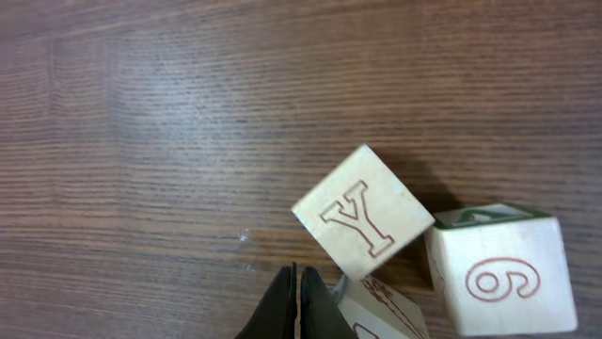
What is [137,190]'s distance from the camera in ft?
0.461

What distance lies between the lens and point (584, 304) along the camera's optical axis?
0.335 feet

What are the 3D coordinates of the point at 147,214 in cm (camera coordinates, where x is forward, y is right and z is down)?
(14.0, -6.9, 2.1)

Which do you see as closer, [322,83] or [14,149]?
[322,83]

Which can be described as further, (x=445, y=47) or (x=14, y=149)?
(x=14, y=149)

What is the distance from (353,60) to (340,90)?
12 millimetres

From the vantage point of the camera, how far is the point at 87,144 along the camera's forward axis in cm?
14.7

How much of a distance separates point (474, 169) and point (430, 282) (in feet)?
0.147

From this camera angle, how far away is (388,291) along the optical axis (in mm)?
109

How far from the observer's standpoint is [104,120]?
0.144m

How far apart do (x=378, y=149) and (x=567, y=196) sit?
6.5 cm

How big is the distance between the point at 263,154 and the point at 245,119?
0.055 ft

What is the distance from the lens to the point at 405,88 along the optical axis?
0.371ft

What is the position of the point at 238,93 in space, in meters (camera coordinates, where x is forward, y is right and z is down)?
(0.128, -0.025, -0.032)

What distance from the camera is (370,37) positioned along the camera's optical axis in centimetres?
11.5

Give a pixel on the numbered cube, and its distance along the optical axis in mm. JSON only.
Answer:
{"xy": [498, 277], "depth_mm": 81}

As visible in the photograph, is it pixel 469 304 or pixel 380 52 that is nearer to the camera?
pixel 469 304

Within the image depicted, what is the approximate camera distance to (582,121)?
0.101 m
